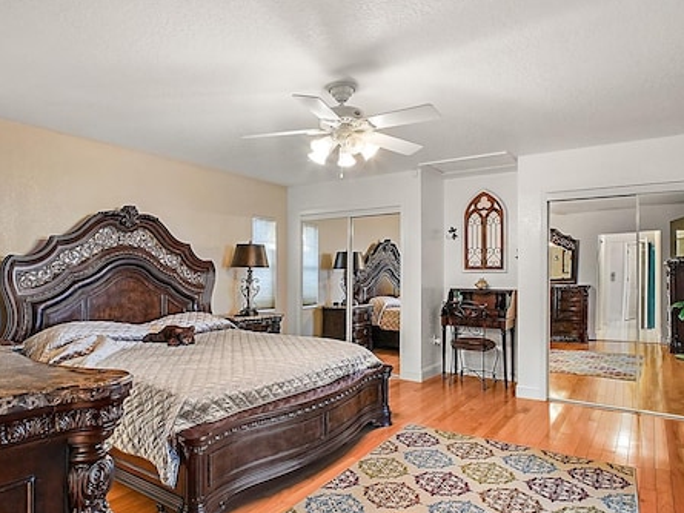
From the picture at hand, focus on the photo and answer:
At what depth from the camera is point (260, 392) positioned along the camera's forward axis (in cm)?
283

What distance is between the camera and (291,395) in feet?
9.95

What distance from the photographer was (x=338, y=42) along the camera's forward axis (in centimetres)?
253

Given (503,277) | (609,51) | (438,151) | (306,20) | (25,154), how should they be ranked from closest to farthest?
(306,20)
(609,51)
(25,154)
(438,151)
(503,277)

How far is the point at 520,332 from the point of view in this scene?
16.9 ft

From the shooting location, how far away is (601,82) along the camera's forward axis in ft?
10.4

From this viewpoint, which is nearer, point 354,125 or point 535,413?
point 354,125

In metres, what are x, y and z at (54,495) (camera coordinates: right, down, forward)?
(-0.60, 0.50, 0.96)

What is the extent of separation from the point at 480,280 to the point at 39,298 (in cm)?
475

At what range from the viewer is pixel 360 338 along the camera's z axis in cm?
638

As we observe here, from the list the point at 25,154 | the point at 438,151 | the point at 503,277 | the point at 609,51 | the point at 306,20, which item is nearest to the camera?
the point at 306,20

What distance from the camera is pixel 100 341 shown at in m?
3.53

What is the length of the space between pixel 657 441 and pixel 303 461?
281cm

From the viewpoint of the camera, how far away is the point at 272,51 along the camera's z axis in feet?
8.62

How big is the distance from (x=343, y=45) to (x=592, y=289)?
379cm

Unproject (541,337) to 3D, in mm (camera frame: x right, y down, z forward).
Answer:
(2035, 830, 5015)

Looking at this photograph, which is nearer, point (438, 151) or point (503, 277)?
point (438, 151)

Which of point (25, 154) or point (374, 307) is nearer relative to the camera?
point (25, 154)

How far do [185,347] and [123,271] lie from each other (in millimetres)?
1196

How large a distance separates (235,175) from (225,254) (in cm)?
99

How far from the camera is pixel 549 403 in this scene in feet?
16.0

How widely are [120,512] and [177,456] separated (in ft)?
1.95

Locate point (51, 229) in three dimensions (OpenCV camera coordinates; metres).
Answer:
(-2.56, -0.24, 4.11)
